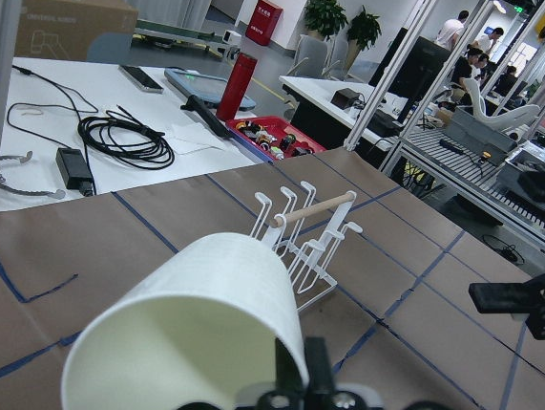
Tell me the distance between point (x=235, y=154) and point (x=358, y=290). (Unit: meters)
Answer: 0.604 meters.
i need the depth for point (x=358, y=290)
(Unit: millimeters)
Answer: 861 millimeters.
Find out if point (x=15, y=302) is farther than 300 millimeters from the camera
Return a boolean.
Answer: True
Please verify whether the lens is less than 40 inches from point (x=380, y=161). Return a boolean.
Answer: False
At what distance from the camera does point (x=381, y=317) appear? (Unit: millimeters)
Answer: 820 millimeters.
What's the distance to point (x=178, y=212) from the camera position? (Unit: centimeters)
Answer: 81.8 centimeters.
